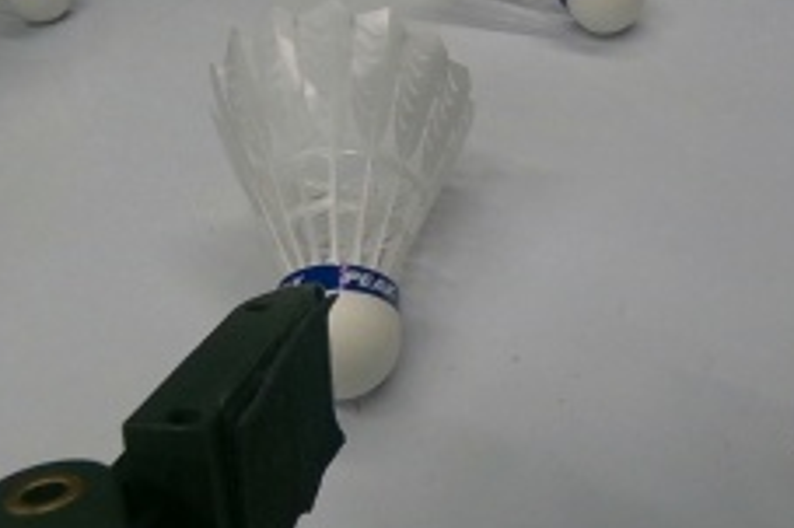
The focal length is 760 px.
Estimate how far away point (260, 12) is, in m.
0.299
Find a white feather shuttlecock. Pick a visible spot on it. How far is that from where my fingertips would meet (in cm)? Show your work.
Where the fingertips would meet: at (569, 358), depth ≈ 11.2 cm
White feather shuttlecock: at (344, 113), depth ≈ 16.1 cm
Forward = object depth - fingertip depth = 16.1 - 11.2 = 4.9 cm
Right of the fingertips ≈ -4.4 cm
Down from the fingertips ≈ -4.9 cm
Distance = √(forward² + right² + down²) = √(4.9² + (-4.4)² + (-4.9)²) = 8.2 cm
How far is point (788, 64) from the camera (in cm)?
23.1
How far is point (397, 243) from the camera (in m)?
0.163
